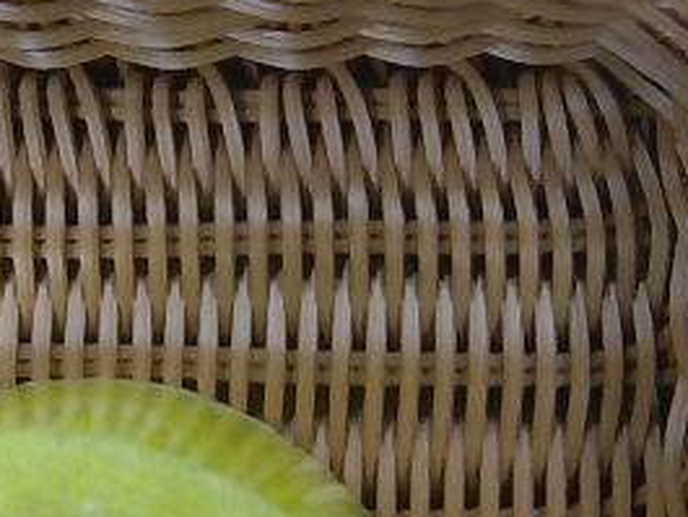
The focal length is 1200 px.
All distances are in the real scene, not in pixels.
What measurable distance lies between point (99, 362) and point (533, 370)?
68 millimetres

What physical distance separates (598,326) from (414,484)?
3.8 cm

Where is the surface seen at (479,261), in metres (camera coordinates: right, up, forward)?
(0.021, 0.000, 0.193)

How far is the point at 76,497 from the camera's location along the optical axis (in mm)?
141

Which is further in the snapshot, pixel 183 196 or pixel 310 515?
pixel 183 196

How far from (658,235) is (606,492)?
0.135 feet

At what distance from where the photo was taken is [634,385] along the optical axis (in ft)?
0.639

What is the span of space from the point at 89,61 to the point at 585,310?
88mm

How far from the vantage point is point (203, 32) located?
180mm

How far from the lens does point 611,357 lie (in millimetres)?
191

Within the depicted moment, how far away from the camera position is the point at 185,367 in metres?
0.191

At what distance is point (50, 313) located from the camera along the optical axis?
0.190 meters

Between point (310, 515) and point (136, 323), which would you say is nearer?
point (310, 515)

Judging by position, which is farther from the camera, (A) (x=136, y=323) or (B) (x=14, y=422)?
(A) (x=136, y=323)

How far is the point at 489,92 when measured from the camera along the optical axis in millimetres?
191

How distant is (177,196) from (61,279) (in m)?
0.023

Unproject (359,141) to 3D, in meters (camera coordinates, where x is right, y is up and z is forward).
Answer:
(0.002, 0.019, 0.191)

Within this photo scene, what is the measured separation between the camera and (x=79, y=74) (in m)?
0.189

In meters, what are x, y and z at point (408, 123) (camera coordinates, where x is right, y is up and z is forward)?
(0.010, 0.022, 0.192)

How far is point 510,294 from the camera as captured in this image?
0.632ft

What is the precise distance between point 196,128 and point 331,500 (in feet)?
0.200
